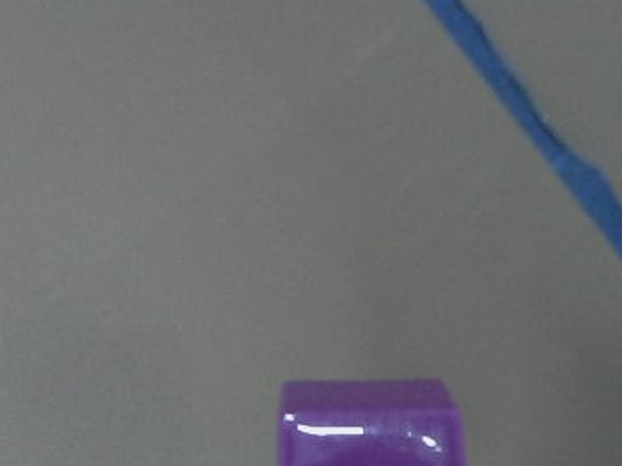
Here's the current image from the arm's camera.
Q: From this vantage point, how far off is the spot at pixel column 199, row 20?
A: approx. 0.219 m
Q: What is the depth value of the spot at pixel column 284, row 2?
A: approx. 0.220 m
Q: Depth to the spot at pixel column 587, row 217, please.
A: approx. 0.227 m
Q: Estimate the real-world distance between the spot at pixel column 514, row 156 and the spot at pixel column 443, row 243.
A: approx. 0.031 m
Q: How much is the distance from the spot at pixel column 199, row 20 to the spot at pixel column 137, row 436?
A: approx. 0.115 m
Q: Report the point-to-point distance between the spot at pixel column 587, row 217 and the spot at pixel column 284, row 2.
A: approx. 0.101 m
